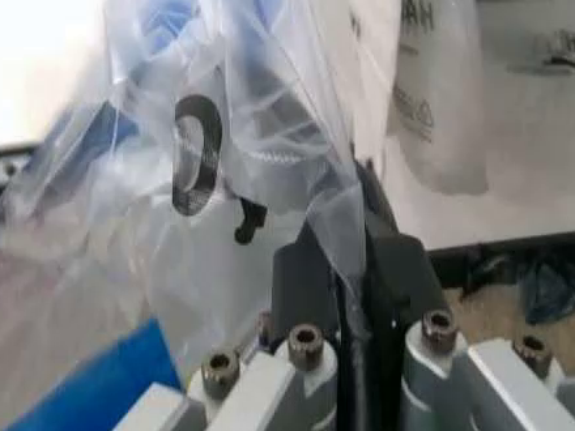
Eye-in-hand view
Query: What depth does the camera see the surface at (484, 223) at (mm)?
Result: 481 mm
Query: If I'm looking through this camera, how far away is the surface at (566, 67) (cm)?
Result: 31.6 cm
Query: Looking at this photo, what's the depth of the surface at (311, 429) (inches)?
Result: 3.5 in
